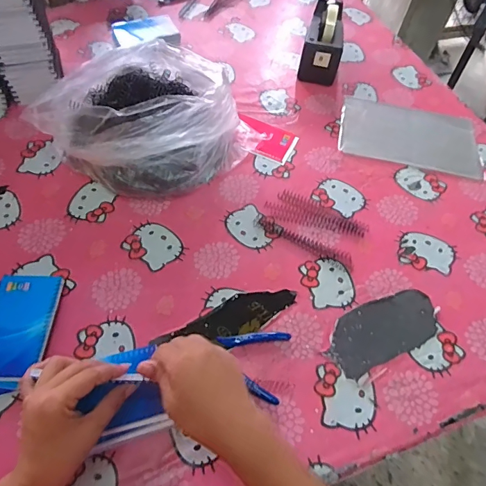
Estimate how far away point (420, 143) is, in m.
0.806
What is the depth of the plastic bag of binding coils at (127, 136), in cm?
68.9
